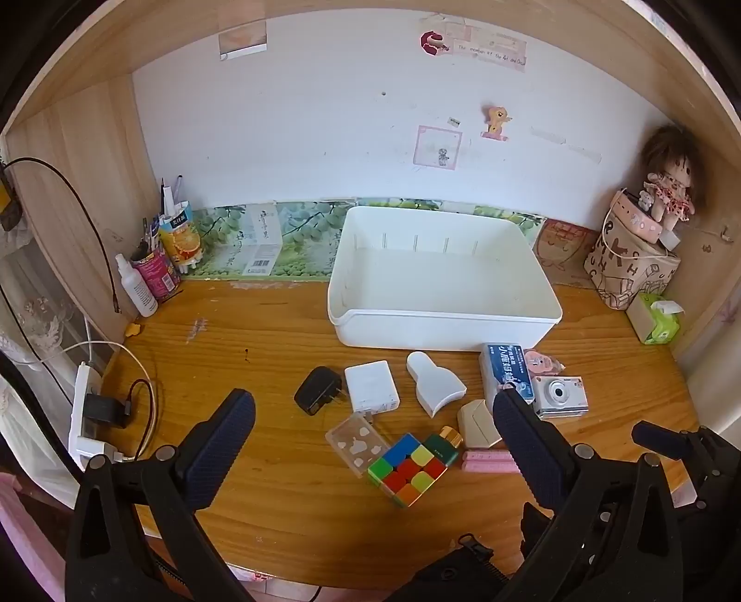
farther of the white charger and the spray bottle:
the spray bottle
estimated 3D distance, the black plug located at [317, 390] to the empty white bin located at [444, 319]:
16.9 cm
the empty white bin z-depth:
32.3 cm
camera-to-black plug distance:
31.9 cm
the black plug breadth:
4.2 cm
